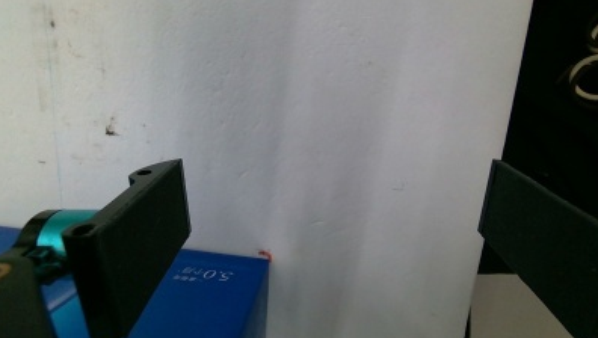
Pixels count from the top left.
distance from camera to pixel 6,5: 21.4 centimetres
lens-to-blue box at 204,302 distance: 17.9 centimetres
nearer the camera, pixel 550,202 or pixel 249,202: pixel 550,202
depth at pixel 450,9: 19.3 centimetres
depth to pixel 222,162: 22.2 centimetres
